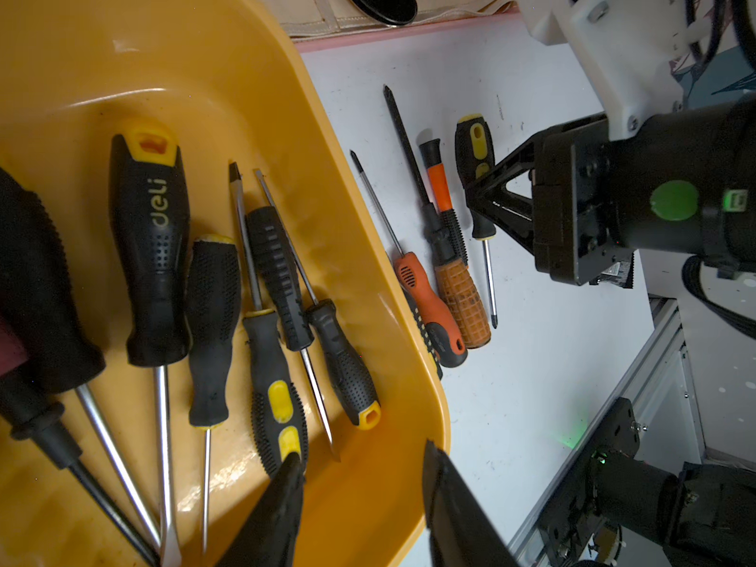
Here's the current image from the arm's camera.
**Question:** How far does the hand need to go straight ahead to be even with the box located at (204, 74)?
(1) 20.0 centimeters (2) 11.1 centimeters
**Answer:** (2)

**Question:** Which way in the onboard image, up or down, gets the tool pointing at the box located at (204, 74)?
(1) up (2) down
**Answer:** (1)

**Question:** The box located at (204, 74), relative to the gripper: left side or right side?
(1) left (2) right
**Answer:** (1)

